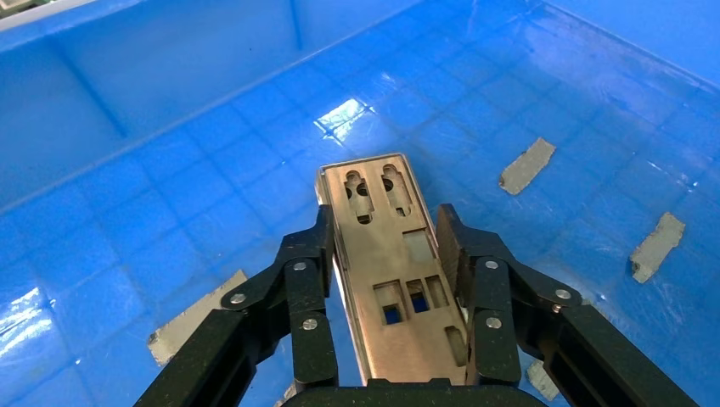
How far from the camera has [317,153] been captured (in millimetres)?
228

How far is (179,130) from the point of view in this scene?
0.792ft

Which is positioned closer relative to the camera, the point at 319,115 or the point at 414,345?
the point at 414,345

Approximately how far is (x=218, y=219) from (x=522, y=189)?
0.172 metres

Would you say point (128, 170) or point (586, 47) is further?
point (586, 47)

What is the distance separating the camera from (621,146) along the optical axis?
227 mm

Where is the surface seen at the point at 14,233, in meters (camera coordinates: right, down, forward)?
(-0.191, 0.014, 0.202)

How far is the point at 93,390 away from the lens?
6.28 inches

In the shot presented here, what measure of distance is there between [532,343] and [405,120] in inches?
6.48

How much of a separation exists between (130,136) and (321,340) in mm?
208

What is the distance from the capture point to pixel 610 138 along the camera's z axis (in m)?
0.231

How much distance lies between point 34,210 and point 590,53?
15.14 inches

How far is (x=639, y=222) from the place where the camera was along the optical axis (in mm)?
198

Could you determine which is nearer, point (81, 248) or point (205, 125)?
point (81, 248)

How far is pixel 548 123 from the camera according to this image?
238 millimetres

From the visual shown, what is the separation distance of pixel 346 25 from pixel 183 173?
16.4 centimetres

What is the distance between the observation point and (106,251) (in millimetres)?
195

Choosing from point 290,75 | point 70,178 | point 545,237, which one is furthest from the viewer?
point 290,75

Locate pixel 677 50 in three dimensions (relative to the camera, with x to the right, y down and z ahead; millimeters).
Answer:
(222, -111, 257)

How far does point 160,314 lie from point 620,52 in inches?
13.82

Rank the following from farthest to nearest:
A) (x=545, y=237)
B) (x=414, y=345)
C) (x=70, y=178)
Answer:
(x=70, y=178)
(x=545, y=237)
(x=414, y=345)

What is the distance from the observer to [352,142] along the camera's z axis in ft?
0.763

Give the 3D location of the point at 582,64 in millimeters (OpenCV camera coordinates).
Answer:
(162, -105, 269)
